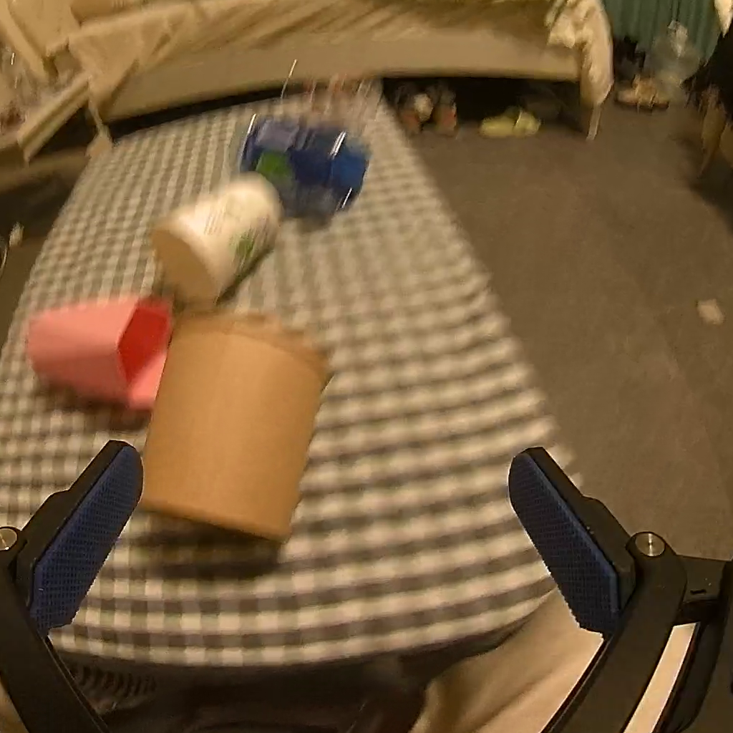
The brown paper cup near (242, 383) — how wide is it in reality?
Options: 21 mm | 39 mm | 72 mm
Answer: 72 mm
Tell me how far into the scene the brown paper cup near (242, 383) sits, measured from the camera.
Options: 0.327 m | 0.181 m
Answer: 0.181 m
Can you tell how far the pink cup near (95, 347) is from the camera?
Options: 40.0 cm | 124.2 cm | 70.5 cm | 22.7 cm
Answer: 22.7 cm
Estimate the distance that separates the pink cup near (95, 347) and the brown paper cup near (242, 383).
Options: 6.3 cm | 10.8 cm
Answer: 10.8 cm
